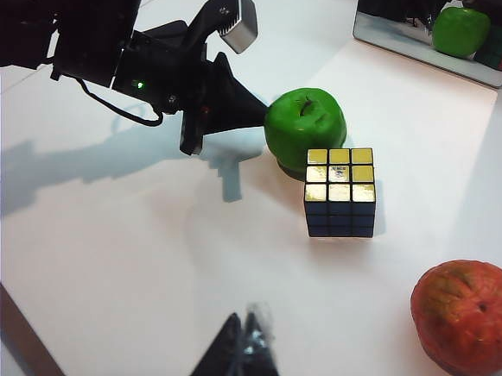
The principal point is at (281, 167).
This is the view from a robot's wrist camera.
(1) pos of the green apple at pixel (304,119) relative to cam, x forward, y left, z up, in centimeters
Solution: (35.9, -2.1, 4.4)
